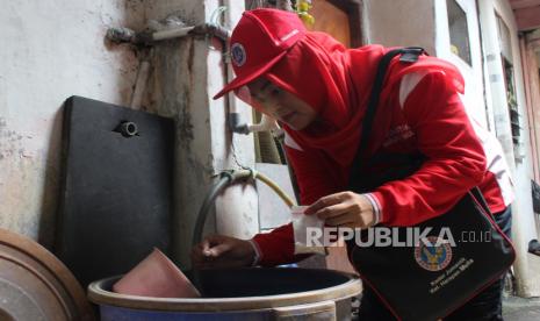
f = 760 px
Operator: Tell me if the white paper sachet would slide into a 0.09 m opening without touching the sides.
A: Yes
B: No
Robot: A
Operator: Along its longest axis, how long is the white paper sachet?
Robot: 0.1 m
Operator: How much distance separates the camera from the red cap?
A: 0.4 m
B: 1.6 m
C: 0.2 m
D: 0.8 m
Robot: B
